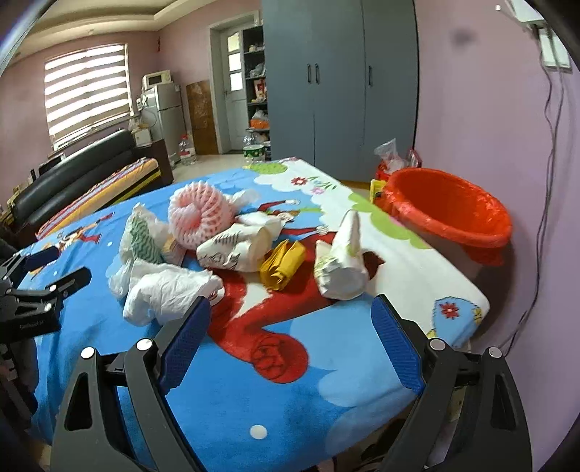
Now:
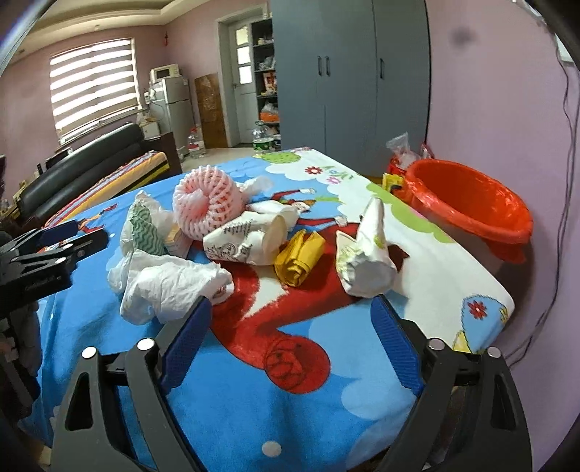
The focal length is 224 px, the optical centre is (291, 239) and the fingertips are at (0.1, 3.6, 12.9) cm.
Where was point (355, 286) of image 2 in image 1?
[330, 290]
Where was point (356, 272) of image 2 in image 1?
[331, 277]
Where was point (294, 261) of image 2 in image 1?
[276, 268]
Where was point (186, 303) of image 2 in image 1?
[183, 305]
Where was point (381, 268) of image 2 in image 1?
[353, 274]
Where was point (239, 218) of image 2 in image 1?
[228, 230]
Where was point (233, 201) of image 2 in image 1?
[223, 214]
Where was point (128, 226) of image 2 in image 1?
[127, 236]
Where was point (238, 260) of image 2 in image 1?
[227, 267]
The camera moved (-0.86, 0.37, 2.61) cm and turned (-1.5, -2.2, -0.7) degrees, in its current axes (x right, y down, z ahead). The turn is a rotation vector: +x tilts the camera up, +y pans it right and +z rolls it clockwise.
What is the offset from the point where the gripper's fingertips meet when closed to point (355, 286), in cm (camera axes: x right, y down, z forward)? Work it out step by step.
Match in image 1: (330, 290)
Lens distortion: small
Corrected for the turn = (330, 290) rotated by (1.5, 2.2, 0.7) degrees = (338, 285)
Parallax in x = 338 - 355 = -17 px
Pixels from centre = 338 - 291 = 47 px
Depth = (focal length × move right - pixels from centre × move ahead) / parallax = (224 × (-0.86) - 47 × 2.61) / (-17) = (-192.64 - 122.67) / (-17) = -315.31 / (-17) = 18.5 cm
Right of the camera ≈ 5.5 cm
Down from the camera ≈ 4.1 cm
From the fingertips = (right, down, depth) - fingertips = (5.5, 4.1, 18.5) - (0.1, 3.6, 12.9) = (5.4, 0.5, 5.6) cm
Between the fingers? no
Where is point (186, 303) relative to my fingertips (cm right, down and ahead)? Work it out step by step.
Match in image 1: (183, 305)
Lens distortion: too large to triangulate
Depth ≈ 14.8 cm
Right of the camera ≈ -7.8 cm
Down from the camera ≈ 4.7 cm
From the fingertips = (right, down, depth) - fingertips = (-7.8, 4.7, 14.8) - (0.1, 3.6, 12.9) = (-7.9, 1.1, 1.9) cm
Between the fingers? no
